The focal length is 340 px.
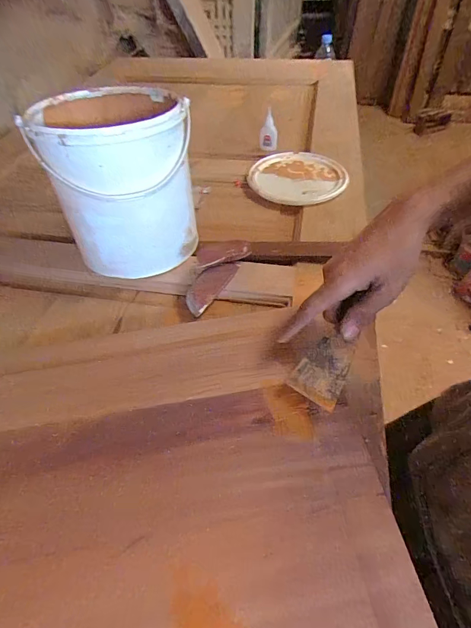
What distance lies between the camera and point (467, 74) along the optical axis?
1864 millimetres

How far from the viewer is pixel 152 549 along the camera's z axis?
25.7cm

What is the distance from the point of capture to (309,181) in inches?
24.56

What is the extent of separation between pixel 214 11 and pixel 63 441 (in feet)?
6.070

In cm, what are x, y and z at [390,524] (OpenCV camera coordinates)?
(12.0, 16.4, 26.5)

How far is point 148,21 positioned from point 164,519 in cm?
188.6

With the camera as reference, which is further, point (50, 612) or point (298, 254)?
point (298, 254)

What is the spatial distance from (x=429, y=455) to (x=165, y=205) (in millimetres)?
457

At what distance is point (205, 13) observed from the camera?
4.854ft

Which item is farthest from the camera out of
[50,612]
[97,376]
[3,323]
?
[3,323]

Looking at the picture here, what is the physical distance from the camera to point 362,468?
11.48 inches

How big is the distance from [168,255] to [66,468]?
0.279 meters

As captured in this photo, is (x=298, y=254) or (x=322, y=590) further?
(x=298, y=254)

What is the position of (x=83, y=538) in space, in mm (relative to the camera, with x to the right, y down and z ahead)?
(-118, 174, 264)

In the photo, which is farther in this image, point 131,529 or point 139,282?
point 139,282

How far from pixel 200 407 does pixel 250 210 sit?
0.374m

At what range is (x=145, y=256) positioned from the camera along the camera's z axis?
0.453 m

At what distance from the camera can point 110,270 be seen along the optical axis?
46.0 centimetres

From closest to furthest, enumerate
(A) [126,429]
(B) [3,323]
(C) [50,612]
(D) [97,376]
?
(C) [50,612] → (A) [126,429] → (D) [97,376] → (B) [3,323]

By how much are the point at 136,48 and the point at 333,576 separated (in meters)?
2.060

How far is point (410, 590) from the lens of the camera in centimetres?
23.9

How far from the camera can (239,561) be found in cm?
25.0

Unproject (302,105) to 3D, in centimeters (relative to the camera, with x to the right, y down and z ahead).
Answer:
(20.9, -65.0, 106.2)
